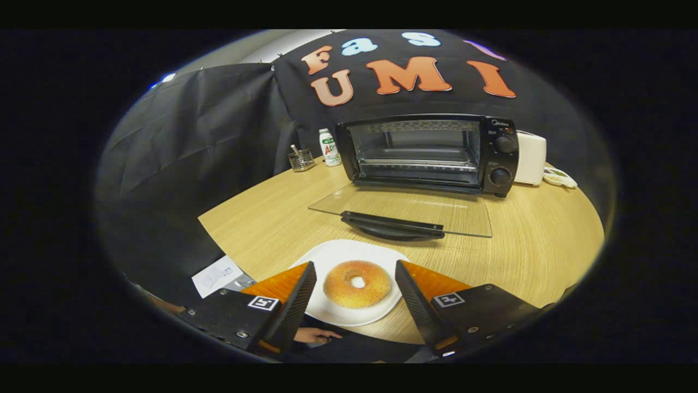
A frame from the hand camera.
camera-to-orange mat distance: No orange mat visible
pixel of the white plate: <338, 256>
